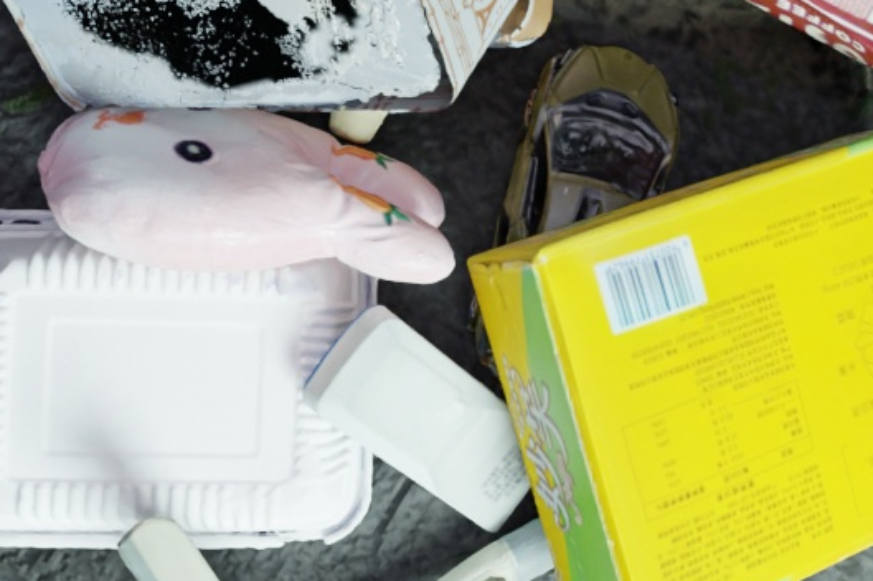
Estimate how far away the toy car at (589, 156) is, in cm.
65.0
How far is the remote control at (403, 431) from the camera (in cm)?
61.4
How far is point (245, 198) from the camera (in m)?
0.564
